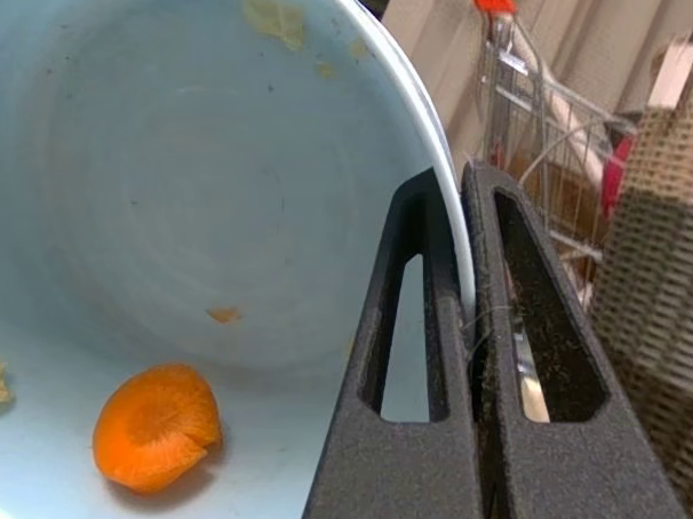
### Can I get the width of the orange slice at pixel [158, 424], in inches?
1.0 inches

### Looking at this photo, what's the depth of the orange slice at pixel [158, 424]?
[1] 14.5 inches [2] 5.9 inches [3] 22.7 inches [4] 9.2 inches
2

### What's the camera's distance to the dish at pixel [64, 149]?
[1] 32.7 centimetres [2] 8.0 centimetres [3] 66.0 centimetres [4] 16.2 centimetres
4

